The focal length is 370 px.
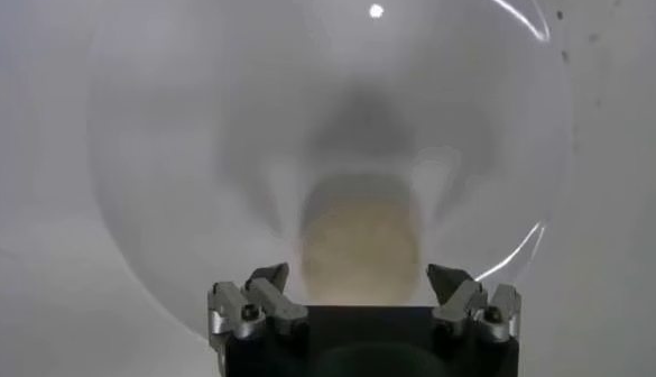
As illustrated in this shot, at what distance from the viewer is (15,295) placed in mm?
244

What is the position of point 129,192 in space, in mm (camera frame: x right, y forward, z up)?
(-128, 241, -2)

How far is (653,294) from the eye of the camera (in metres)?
0.269

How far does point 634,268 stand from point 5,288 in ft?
1.436

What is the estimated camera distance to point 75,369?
247mm

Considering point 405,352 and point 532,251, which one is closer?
point 405,352

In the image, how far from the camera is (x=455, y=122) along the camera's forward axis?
246mm

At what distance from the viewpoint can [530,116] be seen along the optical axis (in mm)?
240

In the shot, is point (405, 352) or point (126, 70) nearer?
point (405, 352)

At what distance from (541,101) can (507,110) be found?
0.022 meters

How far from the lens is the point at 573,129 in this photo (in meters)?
0.242

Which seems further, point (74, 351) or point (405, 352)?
point (74, 351)

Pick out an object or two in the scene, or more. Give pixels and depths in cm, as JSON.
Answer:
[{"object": "bun", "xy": [360, 249], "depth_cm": 24.6}]

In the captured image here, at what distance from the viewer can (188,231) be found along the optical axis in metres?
0.245

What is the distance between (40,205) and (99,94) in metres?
0.081

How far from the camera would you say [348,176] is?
0.804ft

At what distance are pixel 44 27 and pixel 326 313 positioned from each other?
0.247 metres

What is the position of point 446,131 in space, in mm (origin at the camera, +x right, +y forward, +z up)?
(81, 246, 38)
